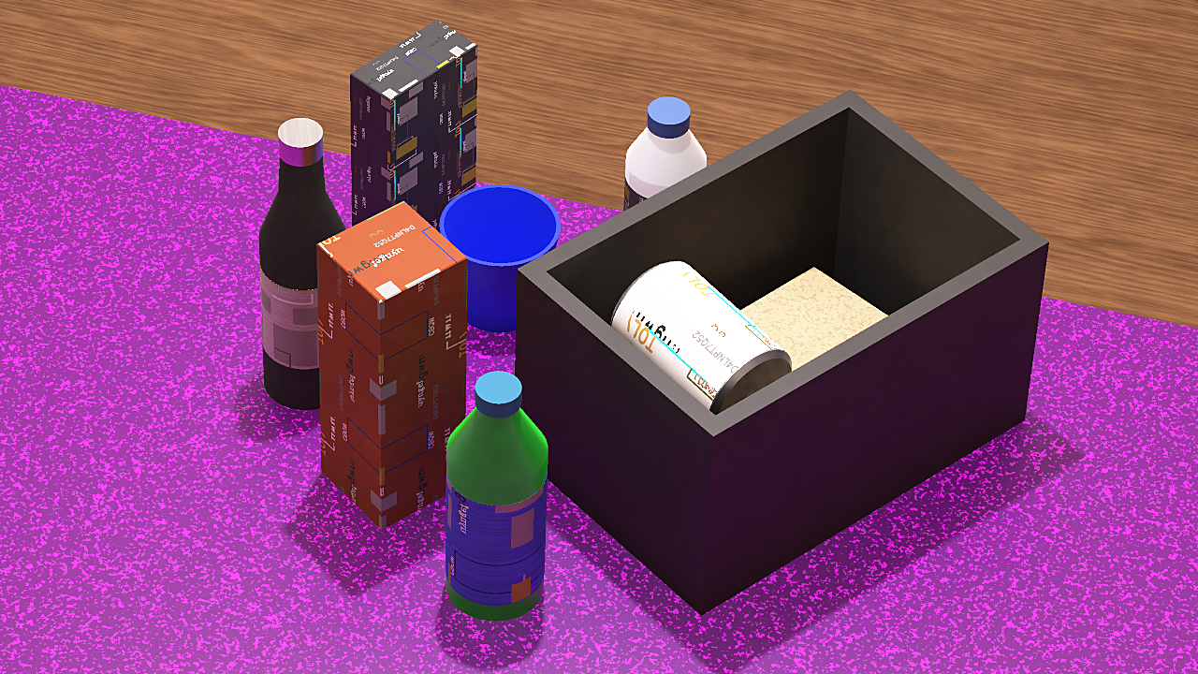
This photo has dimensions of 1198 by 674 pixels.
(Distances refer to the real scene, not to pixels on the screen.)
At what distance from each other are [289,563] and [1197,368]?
0.668m

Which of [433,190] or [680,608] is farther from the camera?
[433,190]

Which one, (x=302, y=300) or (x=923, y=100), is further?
(x=923, y=100)

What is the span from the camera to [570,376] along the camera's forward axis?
9.500 feet

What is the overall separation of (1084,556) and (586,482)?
0.342 m

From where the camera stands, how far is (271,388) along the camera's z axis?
3.028m

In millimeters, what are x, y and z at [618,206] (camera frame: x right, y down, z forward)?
(19, -130, 4311)

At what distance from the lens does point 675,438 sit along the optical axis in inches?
111.04

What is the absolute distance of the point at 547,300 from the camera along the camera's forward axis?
287.4 cm

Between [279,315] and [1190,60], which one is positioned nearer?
[279,315]

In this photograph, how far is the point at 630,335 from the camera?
9.527 ft

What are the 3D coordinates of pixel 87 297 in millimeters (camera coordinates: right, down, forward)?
(-366, -28, 3103)

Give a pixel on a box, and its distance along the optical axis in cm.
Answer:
(415, 124), 304.1 cm

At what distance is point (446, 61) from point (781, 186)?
0.250m

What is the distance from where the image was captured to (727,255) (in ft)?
9.915

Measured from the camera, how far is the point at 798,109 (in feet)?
14.520

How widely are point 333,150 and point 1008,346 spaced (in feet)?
4.947

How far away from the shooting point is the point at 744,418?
2793 mm
